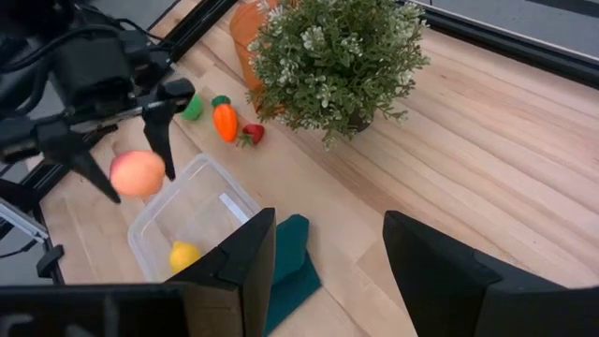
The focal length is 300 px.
Camera-to-spot at pixel x=439, y=146 range in millimeters? No need to be exact. Answer: 392 mm.
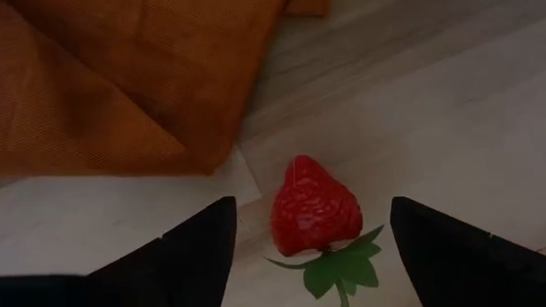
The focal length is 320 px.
Camera-to-spot at pixel x=522, y=230 range in millimeters? No need to be exact. Answer: 129 mm.
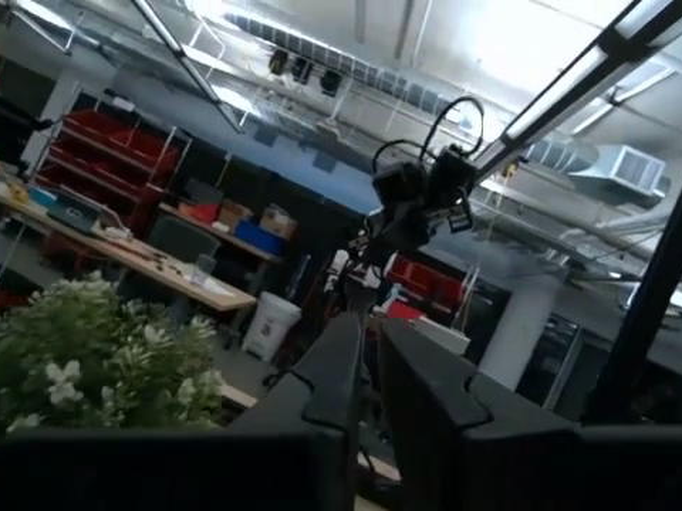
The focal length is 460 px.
Camera-to-spot at pixel x=645, y=104 range in millimeters? No need to be exact. Answer: 3176 mm.
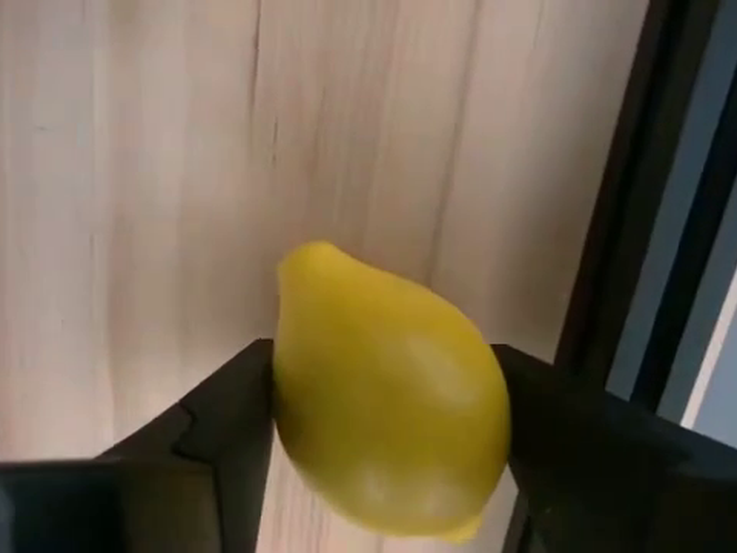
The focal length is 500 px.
Camera-to-spot at pixel x=699, y=65 range in millimeters? No need to be exact. Answer: 96 mm.
